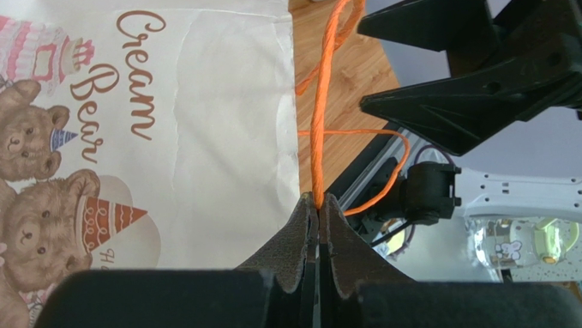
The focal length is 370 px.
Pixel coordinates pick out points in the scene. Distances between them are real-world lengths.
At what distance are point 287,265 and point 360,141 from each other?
22.76 inches

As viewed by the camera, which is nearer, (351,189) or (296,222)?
(296,222)

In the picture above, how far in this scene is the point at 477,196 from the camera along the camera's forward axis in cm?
49.6

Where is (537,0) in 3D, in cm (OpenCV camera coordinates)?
(15.7, -10.4, 21.9)

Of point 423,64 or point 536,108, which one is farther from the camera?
point 423,64

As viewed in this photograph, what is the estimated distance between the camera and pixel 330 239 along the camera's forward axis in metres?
0.095

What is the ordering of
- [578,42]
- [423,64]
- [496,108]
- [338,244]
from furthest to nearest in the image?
[423,64], [496,108], [578,42], [338,244]

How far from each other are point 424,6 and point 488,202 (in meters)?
0.337

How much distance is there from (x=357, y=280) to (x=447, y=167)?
500 millimetres

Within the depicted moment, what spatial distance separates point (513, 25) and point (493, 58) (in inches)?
1.03

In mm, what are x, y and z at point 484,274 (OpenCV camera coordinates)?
(473, 269, 869)

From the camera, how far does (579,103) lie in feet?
0.783

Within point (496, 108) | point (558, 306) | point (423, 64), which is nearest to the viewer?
point (558, 306)

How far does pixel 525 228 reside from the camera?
0.790 meters

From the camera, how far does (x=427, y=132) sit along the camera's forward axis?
0.246 meters

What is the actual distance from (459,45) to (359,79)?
0.398 metres

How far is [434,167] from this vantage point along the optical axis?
52.4 centimetres

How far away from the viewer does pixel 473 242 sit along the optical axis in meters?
0.848

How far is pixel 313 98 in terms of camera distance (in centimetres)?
57.1

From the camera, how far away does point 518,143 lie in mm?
737

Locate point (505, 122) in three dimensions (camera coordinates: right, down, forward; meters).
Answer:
(0.127, -0.024, 0.207)

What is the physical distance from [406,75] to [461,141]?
1.941 ft
